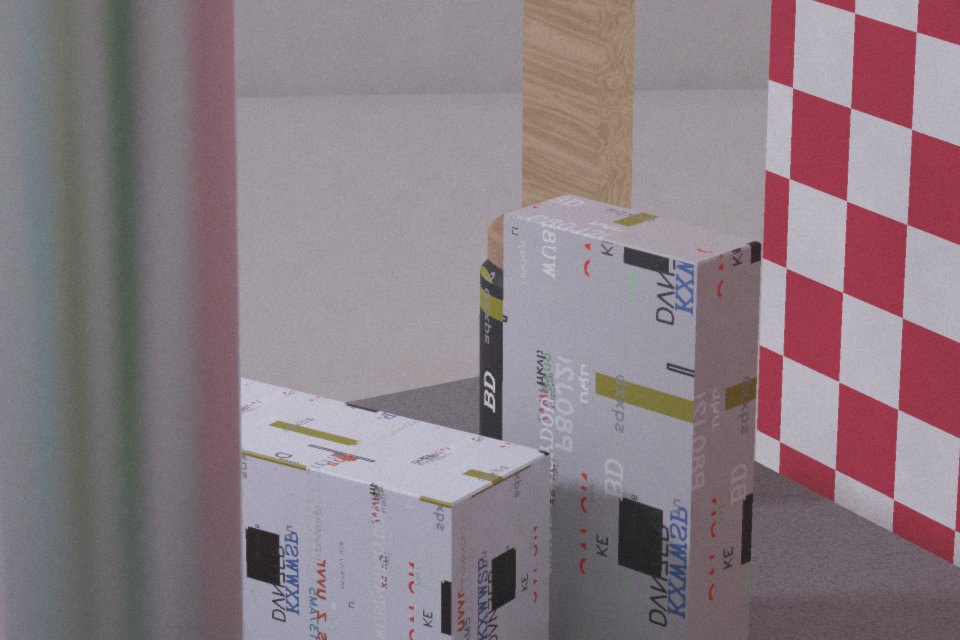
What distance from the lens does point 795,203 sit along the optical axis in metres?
1.537

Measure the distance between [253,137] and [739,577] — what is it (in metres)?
3.358

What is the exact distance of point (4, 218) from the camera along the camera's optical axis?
0.683 m

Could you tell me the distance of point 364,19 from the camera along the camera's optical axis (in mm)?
4664

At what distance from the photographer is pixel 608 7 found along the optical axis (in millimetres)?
3210

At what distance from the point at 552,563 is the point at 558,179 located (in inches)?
85.54

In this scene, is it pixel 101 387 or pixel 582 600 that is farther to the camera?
pixel 582 600

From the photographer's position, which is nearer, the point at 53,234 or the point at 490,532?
the point at 53,234

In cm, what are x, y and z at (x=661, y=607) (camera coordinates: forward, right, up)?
(113.6, 6.7, -10.7)

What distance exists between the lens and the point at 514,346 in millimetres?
1158

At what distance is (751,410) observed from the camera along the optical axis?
3.705 ft

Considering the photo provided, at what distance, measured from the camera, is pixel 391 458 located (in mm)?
1123

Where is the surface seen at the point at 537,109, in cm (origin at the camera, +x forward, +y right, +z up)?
(334.3, 6.3, 23.0)

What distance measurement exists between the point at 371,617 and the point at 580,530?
92mm

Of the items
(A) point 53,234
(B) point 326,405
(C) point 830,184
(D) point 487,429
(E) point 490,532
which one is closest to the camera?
(A) point 53,234

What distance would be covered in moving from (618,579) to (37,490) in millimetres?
479

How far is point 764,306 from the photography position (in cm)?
157.5
